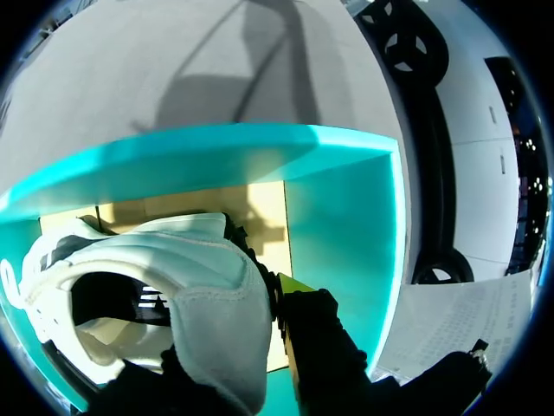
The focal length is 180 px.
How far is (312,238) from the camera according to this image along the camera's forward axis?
0.15 m

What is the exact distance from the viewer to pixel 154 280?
6.4 cm

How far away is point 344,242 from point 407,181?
288 millimetres

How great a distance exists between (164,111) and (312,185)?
0.17m

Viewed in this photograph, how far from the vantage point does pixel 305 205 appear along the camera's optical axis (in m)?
0.16

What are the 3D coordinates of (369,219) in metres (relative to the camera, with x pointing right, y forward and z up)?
(0.052, 0.087, -0.007)

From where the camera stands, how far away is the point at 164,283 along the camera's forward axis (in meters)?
0.06

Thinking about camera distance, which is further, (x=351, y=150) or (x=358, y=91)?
(x=358, y=91)

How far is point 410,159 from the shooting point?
289 millimetres

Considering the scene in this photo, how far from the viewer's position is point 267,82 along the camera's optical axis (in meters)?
0.19

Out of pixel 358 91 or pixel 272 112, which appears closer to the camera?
pixel 272 112

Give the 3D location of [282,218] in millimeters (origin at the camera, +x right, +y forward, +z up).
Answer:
(12, 198, -12)

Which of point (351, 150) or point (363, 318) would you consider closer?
point (351, 150)

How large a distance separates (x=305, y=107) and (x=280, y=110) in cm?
3.6

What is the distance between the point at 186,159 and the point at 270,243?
15.5cm

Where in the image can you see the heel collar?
[215, 329]

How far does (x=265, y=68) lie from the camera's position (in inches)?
7.40

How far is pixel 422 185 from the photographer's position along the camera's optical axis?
0.31m
